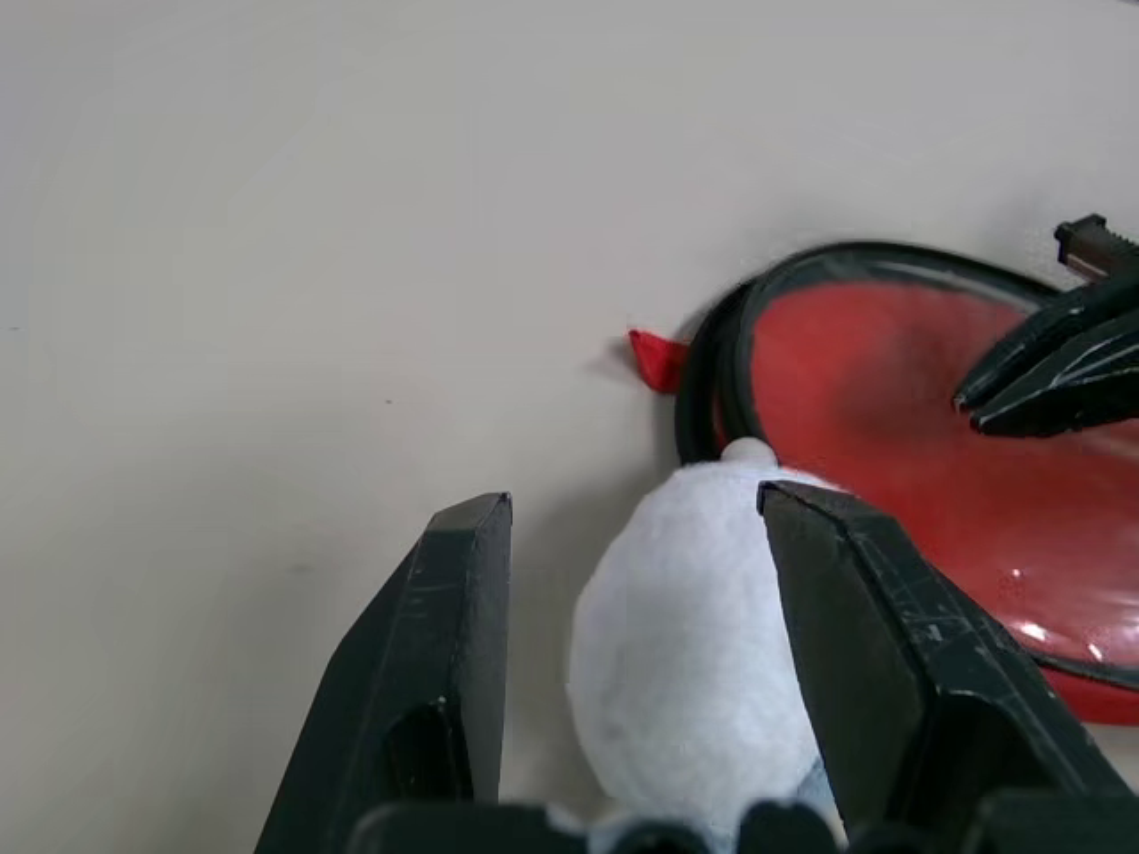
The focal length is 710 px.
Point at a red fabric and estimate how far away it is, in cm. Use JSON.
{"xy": [659, 356], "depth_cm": 24.0}
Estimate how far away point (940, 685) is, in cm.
6.1
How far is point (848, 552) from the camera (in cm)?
7.6
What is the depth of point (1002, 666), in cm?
6.2
